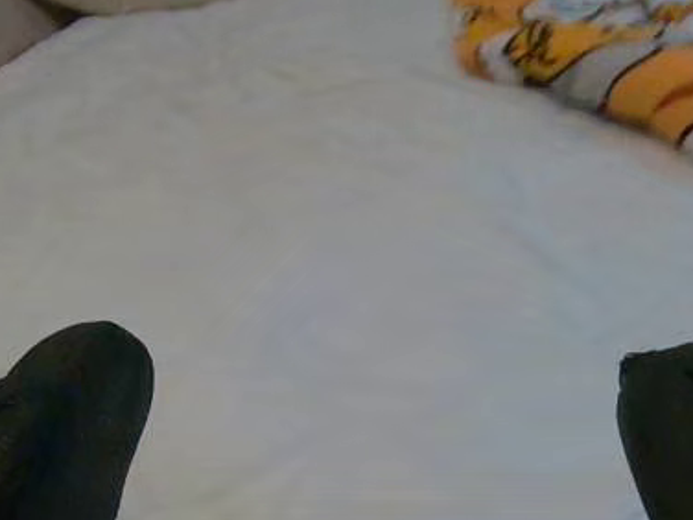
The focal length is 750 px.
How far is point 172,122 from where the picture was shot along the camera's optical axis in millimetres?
776

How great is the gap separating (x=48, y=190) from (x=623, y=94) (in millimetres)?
493

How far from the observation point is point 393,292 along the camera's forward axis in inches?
17.94

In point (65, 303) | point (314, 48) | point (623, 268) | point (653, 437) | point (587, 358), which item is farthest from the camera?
point (314, 48)

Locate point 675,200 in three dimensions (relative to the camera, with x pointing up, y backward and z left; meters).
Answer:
(0.037, -0.484, -0.208)

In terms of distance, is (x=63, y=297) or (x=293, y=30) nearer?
(x=63, y=297)

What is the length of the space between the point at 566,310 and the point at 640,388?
0.326m

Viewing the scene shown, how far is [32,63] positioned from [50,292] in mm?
674

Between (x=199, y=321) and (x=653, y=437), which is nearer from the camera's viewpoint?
(x=653, y=437)

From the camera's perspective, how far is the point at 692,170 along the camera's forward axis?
0.510m

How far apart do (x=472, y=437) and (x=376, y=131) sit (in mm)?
368

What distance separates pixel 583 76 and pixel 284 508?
423 millimetres

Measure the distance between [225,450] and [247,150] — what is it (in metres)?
0.366

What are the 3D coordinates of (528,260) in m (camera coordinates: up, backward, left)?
(-0.001, -0.458, -0.109)

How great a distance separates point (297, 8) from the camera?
1054 millimetres

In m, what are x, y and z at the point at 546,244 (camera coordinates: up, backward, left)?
(0.009, -0.469, -0.123)

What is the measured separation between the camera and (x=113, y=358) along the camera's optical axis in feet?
0.292

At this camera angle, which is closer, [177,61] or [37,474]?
[37,474]

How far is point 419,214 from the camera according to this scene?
1.727 feet

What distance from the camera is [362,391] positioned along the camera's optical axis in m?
0.387

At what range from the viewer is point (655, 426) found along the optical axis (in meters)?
0.092

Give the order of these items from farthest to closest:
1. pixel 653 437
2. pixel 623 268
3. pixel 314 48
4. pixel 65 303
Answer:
pixel 314 48 → pixel 65 303 → pixel 623 268 → pixel 653 437

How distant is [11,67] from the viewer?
1.081 meters
